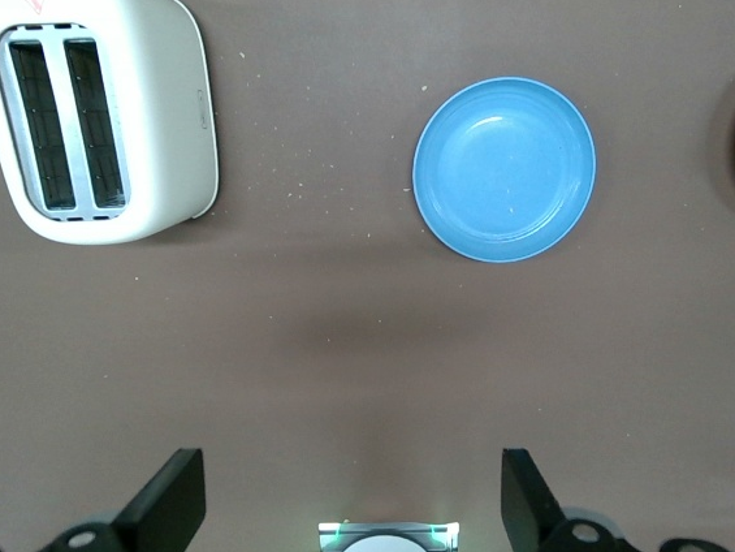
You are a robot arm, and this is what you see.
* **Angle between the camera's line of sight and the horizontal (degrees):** 73 degrees
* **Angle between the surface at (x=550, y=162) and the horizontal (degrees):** 5 degrees
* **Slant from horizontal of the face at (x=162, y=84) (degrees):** 88 degrees
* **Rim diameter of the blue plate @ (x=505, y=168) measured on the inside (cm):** 19 cm
